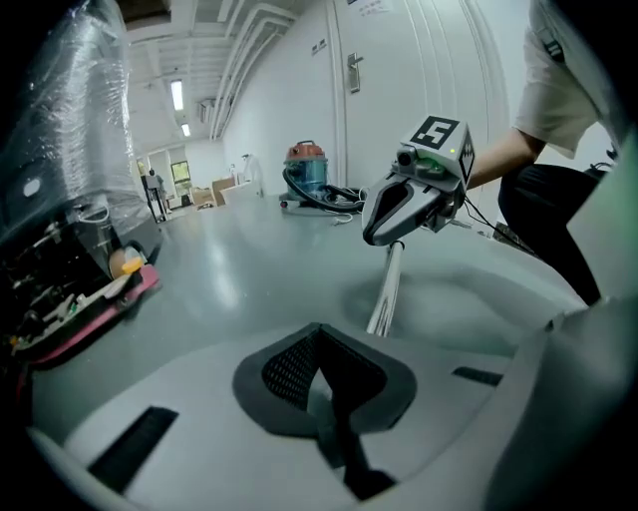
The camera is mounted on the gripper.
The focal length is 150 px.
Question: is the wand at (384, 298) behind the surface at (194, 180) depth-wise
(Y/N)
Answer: N.

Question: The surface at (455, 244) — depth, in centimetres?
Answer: 46.2 centimetres.

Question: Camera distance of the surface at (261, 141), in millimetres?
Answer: 2086 millimetres.

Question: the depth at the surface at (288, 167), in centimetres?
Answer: 84.9 centimetres.

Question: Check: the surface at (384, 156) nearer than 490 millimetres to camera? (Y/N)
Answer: N.

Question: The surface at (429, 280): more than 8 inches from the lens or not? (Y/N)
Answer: Y.

